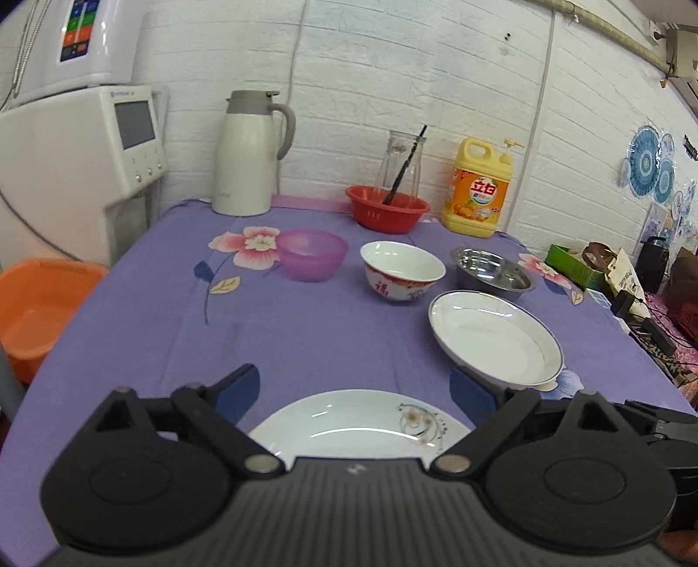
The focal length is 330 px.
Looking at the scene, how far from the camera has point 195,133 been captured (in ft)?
2.032

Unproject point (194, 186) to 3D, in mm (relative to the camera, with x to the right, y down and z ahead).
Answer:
(-400, -249, 684)

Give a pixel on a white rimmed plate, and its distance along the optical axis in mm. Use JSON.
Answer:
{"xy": [495, 344], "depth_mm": 374}

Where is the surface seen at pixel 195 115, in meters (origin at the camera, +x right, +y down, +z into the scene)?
(-0.377, -0.400, 0.597)

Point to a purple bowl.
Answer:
[312,254]

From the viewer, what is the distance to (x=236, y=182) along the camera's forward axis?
0.579 m

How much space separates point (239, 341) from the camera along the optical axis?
0.996 ft

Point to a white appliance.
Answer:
(83,148)

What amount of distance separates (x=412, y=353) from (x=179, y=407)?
0.284 m

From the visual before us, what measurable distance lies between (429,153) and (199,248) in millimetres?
591

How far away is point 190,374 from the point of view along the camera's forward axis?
0.830ft

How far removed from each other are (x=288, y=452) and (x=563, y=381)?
32.7 centimetres

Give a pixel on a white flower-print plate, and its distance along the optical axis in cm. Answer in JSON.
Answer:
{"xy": [358, 429], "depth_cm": 22.0}

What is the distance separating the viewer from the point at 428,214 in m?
0.836

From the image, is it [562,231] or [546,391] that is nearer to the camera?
[546,391]

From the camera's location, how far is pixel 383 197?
0.636 m

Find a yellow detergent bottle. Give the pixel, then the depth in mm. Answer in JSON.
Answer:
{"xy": [477, 187], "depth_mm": 707}

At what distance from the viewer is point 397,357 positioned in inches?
12.97

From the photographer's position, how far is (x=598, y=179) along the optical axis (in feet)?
2.880

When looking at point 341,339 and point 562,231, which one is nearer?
point 341,339

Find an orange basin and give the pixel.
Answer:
(37, 300)

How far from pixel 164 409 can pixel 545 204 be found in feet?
3.558

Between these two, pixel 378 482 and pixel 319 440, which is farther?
pixel 319 440
